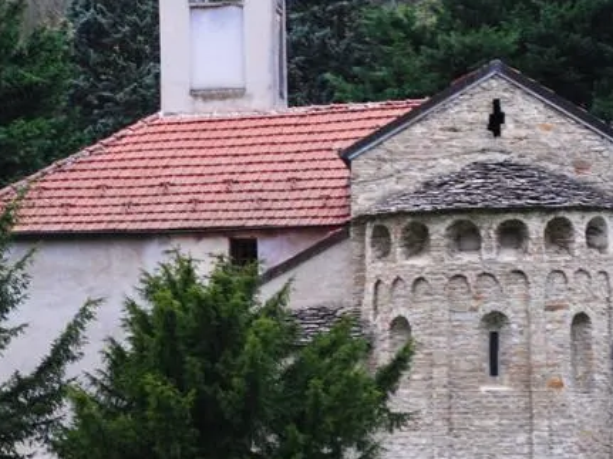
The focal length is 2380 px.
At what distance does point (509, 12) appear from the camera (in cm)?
4832

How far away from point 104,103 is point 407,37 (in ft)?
51.2

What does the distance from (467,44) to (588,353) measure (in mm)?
14722

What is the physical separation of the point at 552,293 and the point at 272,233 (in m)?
4.94

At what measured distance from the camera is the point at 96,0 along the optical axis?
65.0 metres

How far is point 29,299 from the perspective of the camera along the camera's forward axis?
121 ft

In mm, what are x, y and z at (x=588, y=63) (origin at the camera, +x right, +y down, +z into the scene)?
(5638, -3331, 47519)

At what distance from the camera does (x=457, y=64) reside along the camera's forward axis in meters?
47.4

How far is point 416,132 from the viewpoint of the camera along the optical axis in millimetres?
34171

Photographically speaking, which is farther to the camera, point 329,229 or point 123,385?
point 329,229

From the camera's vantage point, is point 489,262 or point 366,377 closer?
point 366,377

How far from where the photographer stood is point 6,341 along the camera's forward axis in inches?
1057

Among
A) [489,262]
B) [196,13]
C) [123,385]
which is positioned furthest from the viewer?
[196,13]

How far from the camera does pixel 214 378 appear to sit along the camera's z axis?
25414 mm

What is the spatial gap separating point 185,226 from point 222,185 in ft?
4.09

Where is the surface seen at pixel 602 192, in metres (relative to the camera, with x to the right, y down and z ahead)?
(4.18, -0.52, 33.52)

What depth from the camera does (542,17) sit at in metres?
47.1

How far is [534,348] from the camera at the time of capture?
108ft

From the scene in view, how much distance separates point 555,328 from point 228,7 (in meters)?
9.91

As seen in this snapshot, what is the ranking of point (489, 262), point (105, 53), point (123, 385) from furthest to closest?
point (105, 53) → point (489, 262) → point (123, 385)

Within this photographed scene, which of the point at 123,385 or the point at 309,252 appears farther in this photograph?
the point at 309,252

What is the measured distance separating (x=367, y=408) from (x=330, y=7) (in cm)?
3530

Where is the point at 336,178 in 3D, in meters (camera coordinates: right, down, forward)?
(0.46, -0.79, 36.52)
